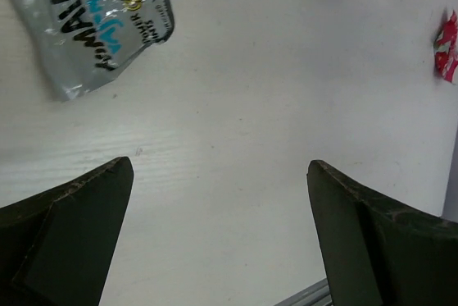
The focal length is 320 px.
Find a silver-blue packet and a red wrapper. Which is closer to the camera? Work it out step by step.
Silver-blue packet: pixel (96, 8), depth ≈ 19.3 cm
Red wrapper: pixel (446, 56), depth ≈ 50.4 cm
Depths: 19.3 < 50.4
Closer: silver-blue packet
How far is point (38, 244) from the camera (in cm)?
8.0
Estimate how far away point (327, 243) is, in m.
0.12
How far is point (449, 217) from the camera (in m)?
0.70
